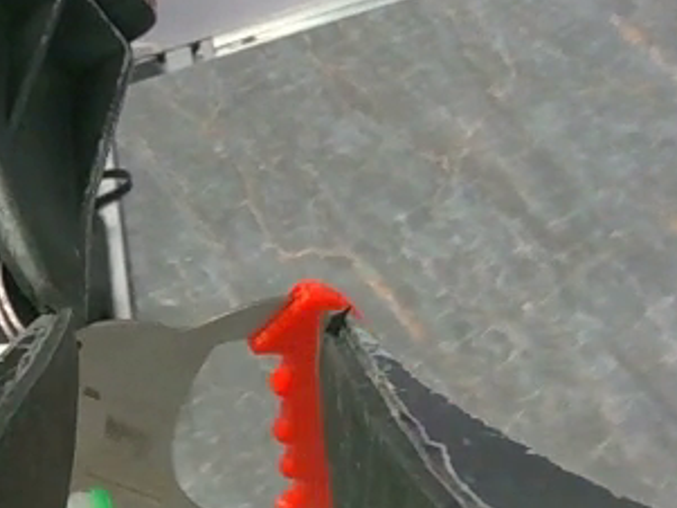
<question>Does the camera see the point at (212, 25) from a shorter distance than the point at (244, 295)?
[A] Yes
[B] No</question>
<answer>[B]</answer>
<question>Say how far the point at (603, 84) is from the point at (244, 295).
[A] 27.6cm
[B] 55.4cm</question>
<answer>[A]</answer>
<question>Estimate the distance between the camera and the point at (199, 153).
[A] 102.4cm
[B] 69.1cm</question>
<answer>[B]</answer>
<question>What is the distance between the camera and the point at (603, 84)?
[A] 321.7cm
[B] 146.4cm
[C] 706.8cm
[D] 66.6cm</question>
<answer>[D]</answer>
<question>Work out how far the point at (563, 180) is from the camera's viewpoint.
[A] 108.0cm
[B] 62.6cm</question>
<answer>[B]</answer>
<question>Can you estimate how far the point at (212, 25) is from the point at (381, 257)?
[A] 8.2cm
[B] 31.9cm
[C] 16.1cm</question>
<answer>[B]</answer>
